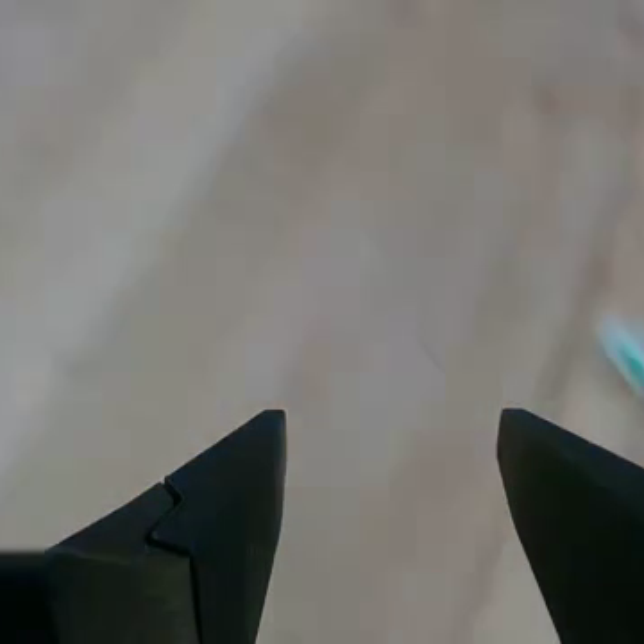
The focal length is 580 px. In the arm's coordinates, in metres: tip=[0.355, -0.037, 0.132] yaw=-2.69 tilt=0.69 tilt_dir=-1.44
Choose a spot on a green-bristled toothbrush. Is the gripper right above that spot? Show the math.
Green-bristled toothbrush: at (639, 358)
Where the gripper would land: (275, 470)
Offset right in the picture ≈ 0.181 m
Offset up in the picture ≈ 0.057 m
Picture right, in the arm's axes = (cos(yaw), sin(yaw)) = (cos(-2.69), sin(-2.69)) = (-0.900, -0.436)
Picture up, in the arm's axes = (-sin(yaw), cos(yaw)) = (0.436, -0.900)
Move = offset right · picture right + offset up · picture up = 0.181 · (-0.900, -0.436) + 0.057 · (0.436, -0.900) = (-0.138, -0.130) m
Goal = tip + move = (0.355, -0.037) + (-0.138, -0.130) = (0.217, -0.167) m
Distance to move = √((-0.138)² + (-0.130)²) = 0.190 m
Lined up (within 0.02 m)? 0.190 ≥ 0.02, so no
